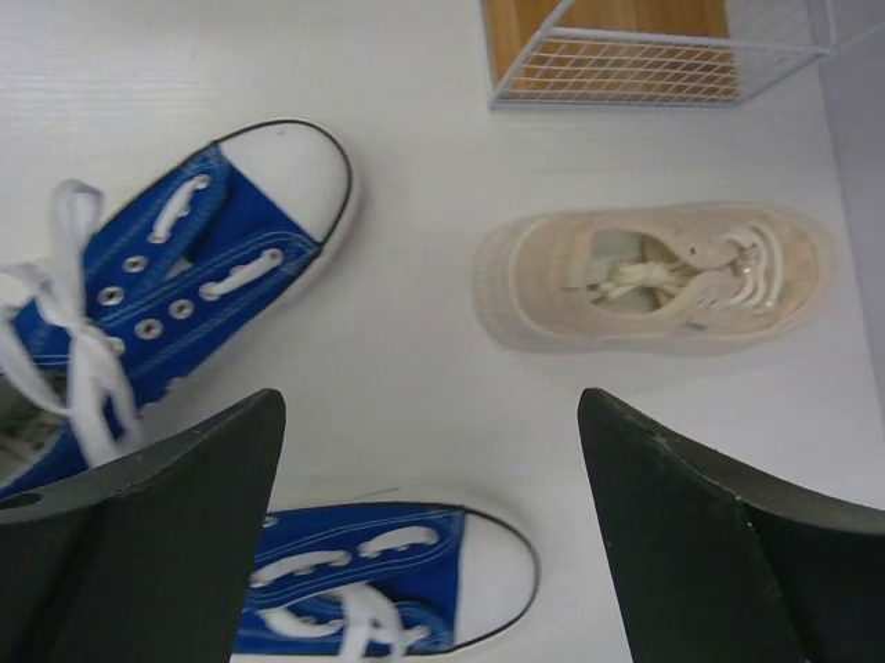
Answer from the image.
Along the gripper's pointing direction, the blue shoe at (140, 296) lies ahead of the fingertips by 8.2 cm.
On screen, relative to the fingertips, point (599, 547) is lower.
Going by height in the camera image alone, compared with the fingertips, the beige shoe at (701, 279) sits higher.
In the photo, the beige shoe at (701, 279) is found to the right of the gripper.
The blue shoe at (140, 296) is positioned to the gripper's left.
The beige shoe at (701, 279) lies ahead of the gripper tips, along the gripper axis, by 12.8 cm.
